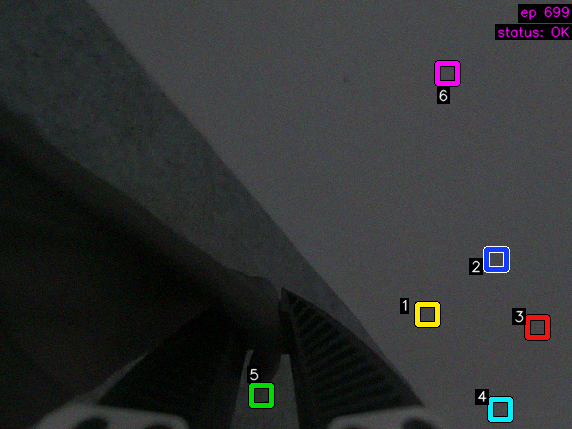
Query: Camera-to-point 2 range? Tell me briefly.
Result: Somewhere near 11.6 in.
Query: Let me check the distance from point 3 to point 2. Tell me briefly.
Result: Close to 3.3 in.
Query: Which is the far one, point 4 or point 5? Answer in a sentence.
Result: I think point 4.
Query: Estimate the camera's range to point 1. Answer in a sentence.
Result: It's roughly 14.5 in from the lens.
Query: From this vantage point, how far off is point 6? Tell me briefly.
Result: Maybe 8.8 in.
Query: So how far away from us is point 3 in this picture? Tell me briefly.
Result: 12.9 in from the camera.
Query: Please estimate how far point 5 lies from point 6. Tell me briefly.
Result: approx 10.2 in
